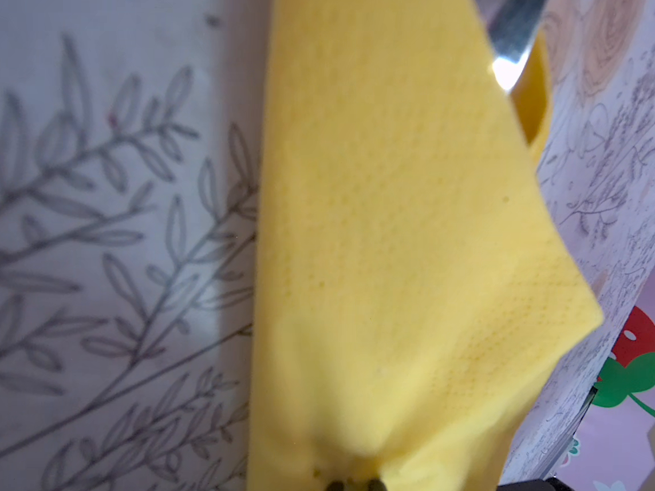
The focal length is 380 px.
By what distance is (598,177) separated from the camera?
0.498ft

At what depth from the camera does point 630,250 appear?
0.265m

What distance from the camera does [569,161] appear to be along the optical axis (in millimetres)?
126

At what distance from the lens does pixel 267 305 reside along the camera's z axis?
6.2 cm

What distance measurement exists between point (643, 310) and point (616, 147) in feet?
1.434

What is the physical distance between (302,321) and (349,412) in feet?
0.081

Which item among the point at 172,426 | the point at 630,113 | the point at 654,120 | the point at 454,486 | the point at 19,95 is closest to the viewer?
the point at 19,95

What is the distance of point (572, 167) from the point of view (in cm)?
13.1

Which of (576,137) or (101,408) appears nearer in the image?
(101,408)

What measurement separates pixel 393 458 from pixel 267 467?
0.032 meters

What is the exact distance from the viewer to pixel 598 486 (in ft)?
1.742

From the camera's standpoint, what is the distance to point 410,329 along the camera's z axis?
76 mm

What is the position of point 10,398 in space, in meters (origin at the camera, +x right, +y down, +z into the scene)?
(-0.036, 0.017, 0.046)

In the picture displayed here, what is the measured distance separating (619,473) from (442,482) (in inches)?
24.49

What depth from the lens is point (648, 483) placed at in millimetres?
126

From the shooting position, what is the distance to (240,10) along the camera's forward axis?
0.047 m

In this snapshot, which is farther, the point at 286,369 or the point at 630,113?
the point at 630,113

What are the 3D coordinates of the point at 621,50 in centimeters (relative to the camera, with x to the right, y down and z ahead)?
(9.3, -5.7, 11.9)

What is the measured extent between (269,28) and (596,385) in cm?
65.2

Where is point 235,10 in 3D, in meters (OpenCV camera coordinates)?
(-0.010, -0.024, 0.047)

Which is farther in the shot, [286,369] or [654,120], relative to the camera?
[654,120]

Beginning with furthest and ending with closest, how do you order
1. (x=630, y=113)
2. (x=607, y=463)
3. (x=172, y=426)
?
(x=607, y=463)
(x=630, y=113)
(x=172, y=426)
